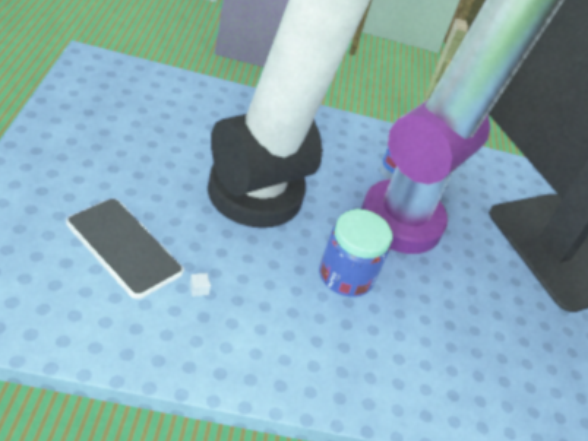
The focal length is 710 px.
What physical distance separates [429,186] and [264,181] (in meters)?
0.228

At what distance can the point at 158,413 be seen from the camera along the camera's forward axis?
1734 millimetres

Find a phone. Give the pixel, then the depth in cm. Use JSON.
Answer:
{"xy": [125, 247], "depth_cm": 93.9}

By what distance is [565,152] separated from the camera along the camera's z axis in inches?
42.02

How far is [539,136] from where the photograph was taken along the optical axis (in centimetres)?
111.2

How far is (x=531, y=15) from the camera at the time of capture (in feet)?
2.496

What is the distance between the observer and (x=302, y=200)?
3.380 ft

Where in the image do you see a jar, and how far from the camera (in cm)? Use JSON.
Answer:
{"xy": [356, 253], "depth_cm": 90.3}

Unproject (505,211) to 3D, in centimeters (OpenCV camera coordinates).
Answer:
(34.4, -1.5, 114.1)

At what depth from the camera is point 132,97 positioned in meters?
1.159

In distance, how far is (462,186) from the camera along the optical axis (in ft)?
3.866

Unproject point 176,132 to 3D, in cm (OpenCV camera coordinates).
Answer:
(-18.2, -13.8, 112.3)

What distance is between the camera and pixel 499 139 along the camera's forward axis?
9.156 ft
